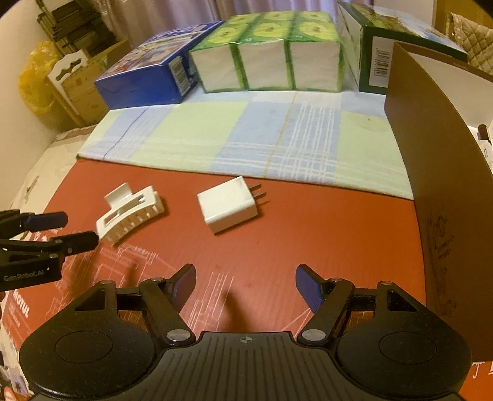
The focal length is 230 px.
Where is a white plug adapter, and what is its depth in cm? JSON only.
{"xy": [228, 204], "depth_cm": 22.1}
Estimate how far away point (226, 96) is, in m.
0.365
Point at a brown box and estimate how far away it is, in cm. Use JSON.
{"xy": [433, 155], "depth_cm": 15.5}
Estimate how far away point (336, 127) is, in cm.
27.9
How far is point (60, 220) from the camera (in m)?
0.199
